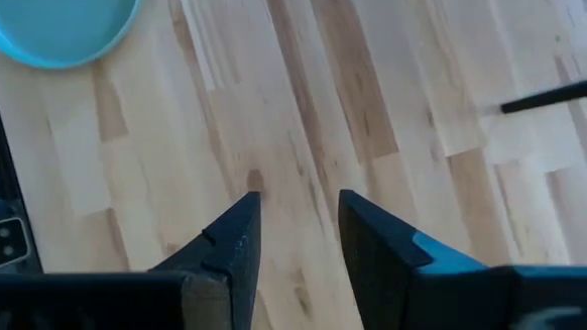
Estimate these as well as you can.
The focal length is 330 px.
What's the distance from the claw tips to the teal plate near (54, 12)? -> 0.386m.
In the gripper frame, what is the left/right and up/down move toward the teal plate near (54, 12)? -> 0.247m left, then 0.071m up.
